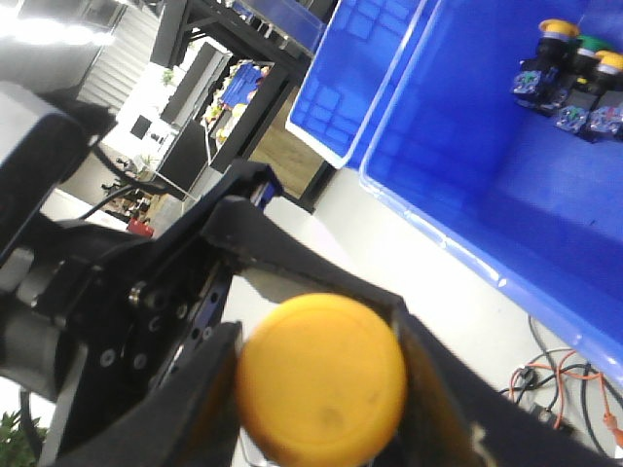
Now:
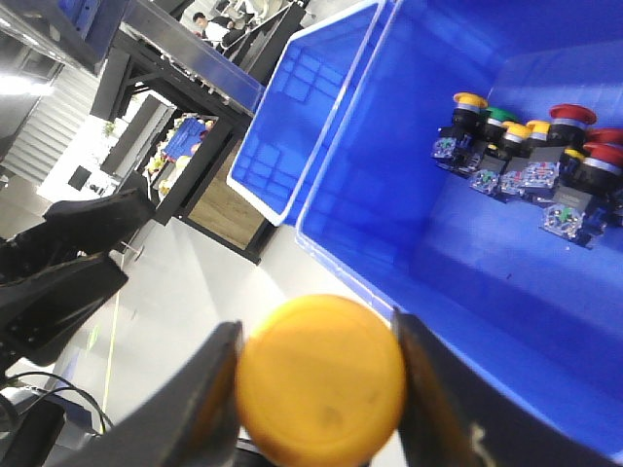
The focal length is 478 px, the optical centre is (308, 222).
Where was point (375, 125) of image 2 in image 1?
[449, 59]
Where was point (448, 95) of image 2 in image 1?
[533, 24]
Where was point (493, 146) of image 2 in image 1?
[582, 80]
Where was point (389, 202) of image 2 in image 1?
[460, 144]
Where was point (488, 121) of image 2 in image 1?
[578, 51]
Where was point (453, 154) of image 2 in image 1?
[536, 89]
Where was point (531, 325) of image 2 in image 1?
[617, 274]
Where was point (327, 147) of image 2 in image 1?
[395, 84]
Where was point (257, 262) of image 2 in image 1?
[312, 211]
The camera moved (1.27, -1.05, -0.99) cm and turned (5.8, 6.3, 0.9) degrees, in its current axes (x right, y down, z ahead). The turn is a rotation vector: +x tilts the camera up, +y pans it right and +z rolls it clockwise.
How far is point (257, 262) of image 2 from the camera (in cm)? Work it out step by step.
Same point in image 1: (312, 211)
Lens distortion: small
With the camera's turn undone = (312, 211) rotated by (-5.8, -6.3, -0.9) degrees = (259, 260)
Shift in x = 259 - 257 = 2 px, too small to triangulate
Estimated depth ≈ 330.0 cm
